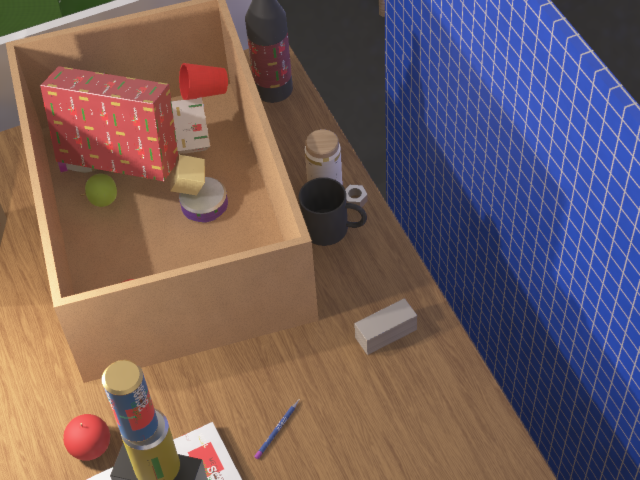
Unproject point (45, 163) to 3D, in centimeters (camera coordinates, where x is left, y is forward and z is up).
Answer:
(49.8, 219.6, 13.9)

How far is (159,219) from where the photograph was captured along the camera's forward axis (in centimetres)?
217.7

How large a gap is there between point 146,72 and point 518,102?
711mm

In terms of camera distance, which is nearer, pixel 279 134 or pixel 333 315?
pixel 333 315

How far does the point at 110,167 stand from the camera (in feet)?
6.970

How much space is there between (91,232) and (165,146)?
8.75 inches

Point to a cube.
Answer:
(188, 175)

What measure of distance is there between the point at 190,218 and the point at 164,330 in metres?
0.297

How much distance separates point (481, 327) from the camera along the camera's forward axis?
267.7 centimetres

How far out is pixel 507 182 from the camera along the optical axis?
2.232 metres

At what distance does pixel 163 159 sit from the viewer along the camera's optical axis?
6.838 feet

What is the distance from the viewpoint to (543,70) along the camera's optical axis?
6.304 ft

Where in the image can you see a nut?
(358, 192)

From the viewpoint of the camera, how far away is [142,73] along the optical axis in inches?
90.24

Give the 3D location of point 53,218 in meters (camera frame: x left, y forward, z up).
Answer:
(0.453, 2.056, 0.037)

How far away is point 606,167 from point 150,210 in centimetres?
82.4

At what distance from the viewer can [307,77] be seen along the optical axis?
7.814ft

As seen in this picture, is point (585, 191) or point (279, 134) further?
point (279, 134)
